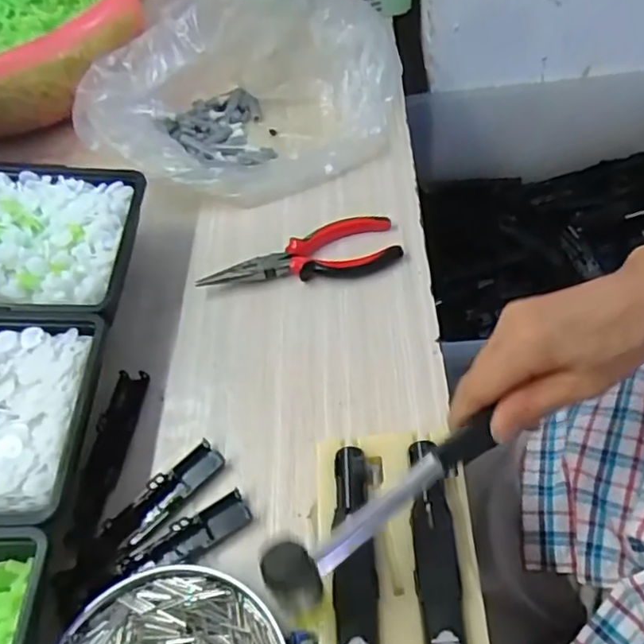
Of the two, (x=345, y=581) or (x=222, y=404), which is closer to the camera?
(x=345, y=581)

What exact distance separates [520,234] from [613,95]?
19.4 centimetres

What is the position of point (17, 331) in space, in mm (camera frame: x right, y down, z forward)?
(-203, 7, 423)

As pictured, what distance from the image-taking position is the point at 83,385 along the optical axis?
16.04 inches

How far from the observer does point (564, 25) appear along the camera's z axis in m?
0.648

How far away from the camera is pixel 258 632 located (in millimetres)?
328

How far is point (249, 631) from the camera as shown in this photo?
1.085ft

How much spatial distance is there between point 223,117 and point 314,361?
300 mm

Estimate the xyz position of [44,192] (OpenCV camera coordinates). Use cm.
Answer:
(-21.4, -10.0, 49.1)

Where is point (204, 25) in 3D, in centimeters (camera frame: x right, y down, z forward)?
(-10.5, -26.9, 56.7)

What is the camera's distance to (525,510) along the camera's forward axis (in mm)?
426

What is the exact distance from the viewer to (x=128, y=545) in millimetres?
377

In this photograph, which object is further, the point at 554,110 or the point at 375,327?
the point at 554,110

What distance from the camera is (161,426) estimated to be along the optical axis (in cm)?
43.5

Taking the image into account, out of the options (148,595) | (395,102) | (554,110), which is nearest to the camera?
(148,595)

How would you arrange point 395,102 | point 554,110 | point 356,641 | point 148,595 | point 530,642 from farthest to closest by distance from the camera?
point 554,110, point 395,102, point 530,642, point 148,595, point 356,641

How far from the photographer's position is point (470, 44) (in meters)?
0.660

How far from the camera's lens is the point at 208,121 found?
612 mm

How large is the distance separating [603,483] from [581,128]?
0.504 metres

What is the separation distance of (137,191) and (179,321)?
113mm

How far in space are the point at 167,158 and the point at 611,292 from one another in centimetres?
38.2

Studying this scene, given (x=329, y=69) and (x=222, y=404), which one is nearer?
(x=222, y=404)

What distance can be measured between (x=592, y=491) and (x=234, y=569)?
0.808ft
